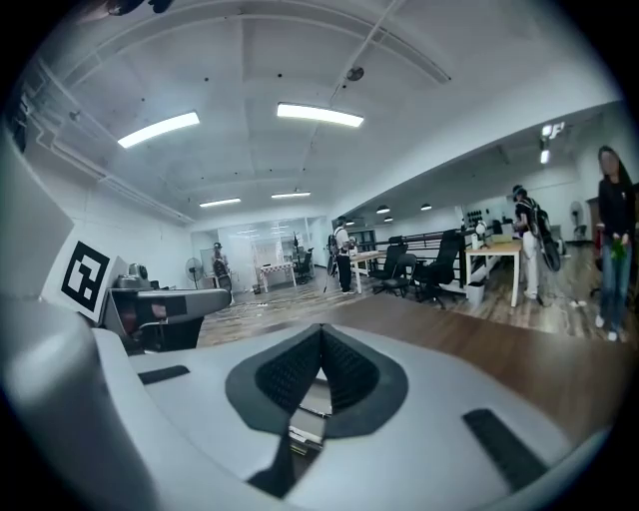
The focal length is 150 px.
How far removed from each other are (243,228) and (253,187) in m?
1.391

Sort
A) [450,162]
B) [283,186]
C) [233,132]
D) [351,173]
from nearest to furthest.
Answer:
[450,162] → [233,132] → [351,173] → [283,186]

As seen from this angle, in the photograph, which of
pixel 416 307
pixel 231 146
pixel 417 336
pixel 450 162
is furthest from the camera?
pixel 231 146

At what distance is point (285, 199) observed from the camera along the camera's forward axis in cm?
495.4

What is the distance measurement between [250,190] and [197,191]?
1.709 m

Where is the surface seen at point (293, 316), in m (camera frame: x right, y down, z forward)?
(-0.492, 1.064, 2.412)

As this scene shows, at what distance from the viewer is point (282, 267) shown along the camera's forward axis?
14.637ft

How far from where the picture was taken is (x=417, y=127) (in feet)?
6.036

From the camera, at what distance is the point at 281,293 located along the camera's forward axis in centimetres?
389.0

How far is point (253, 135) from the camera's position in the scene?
2.491 m

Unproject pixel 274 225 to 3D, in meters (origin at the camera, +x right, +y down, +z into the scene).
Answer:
(-1.627, -0.973, 4.920)

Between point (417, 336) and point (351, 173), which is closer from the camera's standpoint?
point (417, 336)

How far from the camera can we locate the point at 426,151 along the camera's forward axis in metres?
1.877

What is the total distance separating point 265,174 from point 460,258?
5.075 m

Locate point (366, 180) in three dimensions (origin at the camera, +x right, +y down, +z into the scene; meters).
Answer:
(1.097, -1.815, 3.421)

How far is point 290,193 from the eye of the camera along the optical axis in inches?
169.08

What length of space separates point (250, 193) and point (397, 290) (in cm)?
511.2

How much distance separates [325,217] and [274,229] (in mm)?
1954

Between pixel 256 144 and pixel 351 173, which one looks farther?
pixel 351 173

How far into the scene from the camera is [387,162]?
269.1cm

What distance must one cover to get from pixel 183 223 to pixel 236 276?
2.656 m

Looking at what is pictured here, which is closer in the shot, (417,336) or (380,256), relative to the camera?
(417,336)

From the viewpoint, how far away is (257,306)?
306.5cm
